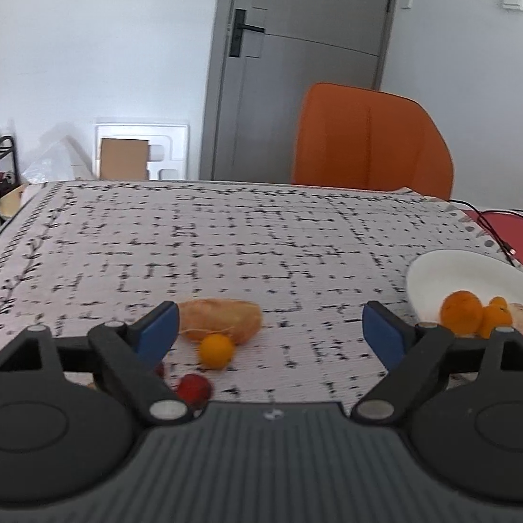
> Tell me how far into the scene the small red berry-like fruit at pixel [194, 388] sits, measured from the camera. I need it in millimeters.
I'd say 195 millimeters.
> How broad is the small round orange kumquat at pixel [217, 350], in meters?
Best guess: 0.026 meters.
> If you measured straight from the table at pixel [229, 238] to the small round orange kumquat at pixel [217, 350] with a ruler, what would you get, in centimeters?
Close to 17.4 centimeters.
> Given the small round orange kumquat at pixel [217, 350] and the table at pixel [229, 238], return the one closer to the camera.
The small round orange kumquat sits closer.
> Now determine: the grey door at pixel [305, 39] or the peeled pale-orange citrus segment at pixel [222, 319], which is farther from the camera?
The farther one is the grey door.
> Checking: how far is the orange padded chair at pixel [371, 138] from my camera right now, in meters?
The depth is 0.857 meters.
